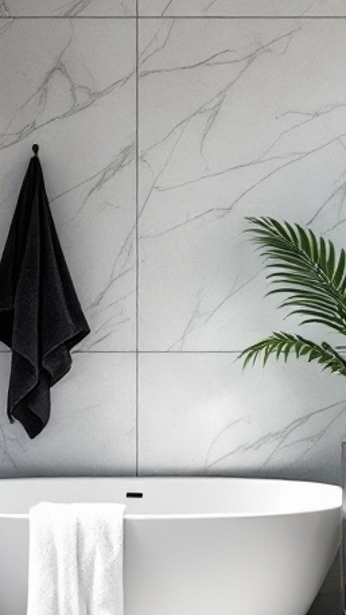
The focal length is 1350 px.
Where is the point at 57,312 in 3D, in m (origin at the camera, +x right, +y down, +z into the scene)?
(-0.41, 0.02, 4.83)

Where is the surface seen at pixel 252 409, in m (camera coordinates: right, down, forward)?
(0.29, 0.38, 4.99)

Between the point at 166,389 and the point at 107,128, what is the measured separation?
989mm

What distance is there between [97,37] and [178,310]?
1.05 m

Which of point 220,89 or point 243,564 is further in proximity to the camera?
point 220,89

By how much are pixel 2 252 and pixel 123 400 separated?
0.71 meters

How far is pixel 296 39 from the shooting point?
5.01 meters

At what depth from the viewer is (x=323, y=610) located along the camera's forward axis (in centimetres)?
501

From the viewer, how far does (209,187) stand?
5004 mm

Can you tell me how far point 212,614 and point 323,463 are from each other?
105 centimetres

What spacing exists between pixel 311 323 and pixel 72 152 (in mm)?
1089

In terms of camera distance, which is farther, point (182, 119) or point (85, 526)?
point (182, 119)

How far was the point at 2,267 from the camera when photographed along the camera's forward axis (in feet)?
16.1

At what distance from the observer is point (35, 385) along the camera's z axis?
4843mm

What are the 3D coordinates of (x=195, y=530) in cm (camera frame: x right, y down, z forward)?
(7, 67, 403)

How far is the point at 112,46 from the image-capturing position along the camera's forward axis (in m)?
5.00

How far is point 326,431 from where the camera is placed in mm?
4996

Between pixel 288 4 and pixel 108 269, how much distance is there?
1.18 m

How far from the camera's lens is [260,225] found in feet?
16.3

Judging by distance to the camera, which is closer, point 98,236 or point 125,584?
point 125,584

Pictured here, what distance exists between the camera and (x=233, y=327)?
5003 mm
